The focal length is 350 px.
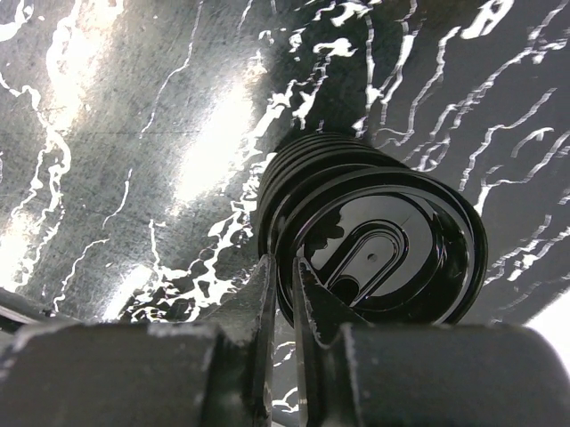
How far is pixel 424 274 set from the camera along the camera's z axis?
0.164m

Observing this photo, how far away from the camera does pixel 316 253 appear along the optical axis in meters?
0.156

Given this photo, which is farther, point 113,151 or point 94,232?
point 94,232

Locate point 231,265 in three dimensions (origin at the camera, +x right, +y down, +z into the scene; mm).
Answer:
(-44, 37, 268)

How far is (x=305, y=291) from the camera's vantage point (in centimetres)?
10.2

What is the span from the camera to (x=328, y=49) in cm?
20.4

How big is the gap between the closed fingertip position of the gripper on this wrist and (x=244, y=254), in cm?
12.0

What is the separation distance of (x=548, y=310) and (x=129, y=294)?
1.146 ft

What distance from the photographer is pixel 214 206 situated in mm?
246

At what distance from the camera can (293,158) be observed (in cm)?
19.9

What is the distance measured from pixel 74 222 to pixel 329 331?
24.2 centimetres

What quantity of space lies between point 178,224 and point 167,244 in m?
0.019

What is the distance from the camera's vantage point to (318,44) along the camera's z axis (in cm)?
20.3

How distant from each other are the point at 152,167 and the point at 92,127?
0.144 feet

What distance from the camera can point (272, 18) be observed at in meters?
0.197

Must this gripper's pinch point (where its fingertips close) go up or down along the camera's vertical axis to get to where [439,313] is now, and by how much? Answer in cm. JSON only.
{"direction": "down", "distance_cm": 2.3}

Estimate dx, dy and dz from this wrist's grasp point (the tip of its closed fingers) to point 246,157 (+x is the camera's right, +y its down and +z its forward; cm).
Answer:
(-2.6, -5.9, 8.2)

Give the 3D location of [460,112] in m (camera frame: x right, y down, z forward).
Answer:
(0.110, -0.067, 0.221)

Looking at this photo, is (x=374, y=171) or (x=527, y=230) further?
(x=527, y=230)

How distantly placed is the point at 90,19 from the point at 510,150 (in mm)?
273

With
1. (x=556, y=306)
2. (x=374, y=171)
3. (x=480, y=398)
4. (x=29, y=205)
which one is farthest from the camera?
(x=556, y=306)

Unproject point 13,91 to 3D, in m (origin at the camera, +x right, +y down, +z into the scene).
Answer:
(-0.168, -0.077, 0.211)

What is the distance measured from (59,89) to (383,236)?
0.209m

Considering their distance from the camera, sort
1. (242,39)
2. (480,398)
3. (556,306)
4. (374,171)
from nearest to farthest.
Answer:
1. (480,398)
2. (374,171)
3. (242,39)
4. (556,306)

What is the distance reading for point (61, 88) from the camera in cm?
21.1

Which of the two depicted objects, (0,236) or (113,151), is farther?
(0,236)

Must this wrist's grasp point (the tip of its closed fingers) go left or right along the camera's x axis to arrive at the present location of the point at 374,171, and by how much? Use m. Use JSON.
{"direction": "right", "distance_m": 0.035}
